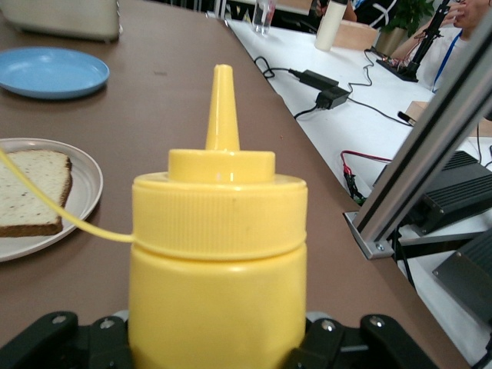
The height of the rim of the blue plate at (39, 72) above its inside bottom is 2.0 centimetres.
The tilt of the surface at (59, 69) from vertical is 85°.
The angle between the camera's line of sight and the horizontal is 39°.
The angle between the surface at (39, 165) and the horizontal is 3°.
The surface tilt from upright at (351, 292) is 90°.
